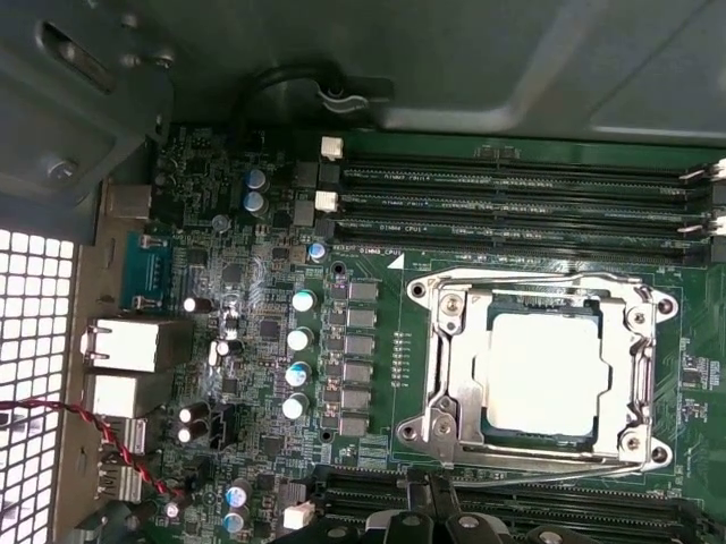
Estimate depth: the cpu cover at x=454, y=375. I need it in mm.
It's about 170 mm away.

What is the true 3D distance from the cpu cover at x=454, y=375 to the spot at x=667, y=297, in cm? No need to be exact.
Looks like 9 cm.

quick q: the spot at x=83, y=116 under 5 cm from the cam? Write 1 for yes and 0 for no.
0

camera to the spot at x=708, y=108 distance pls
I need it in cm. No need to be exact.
Looks like 15 cm.

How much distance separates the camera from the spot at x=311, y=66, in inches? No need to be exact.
6 in from the camera.

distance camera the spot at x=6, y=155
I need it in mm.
That's 105 mm.

